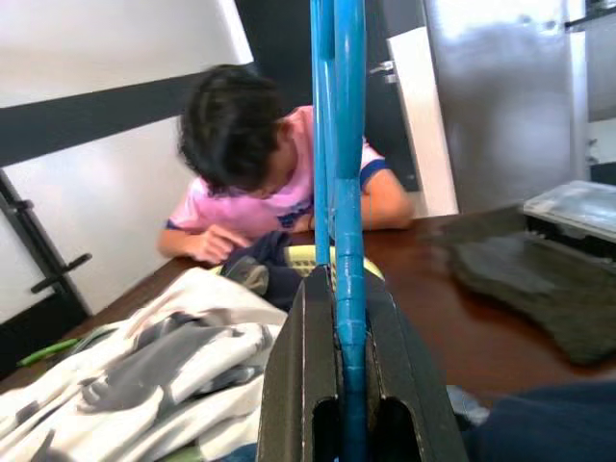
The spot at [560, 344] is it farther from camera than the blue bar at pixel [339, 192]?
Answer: yes
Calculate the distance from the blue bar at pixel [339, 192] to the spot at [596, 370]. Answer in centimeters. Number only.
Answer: 31.8
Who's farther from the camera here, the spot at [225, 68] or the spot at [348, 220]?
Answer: spot at [225, 68]
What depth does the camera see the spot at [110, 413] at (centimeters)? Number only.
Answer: 22.6
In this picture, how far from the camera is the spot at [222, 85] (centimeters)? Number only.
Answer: 61.8
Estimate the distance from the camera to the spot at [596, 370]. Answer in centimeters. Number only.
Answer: 29.1
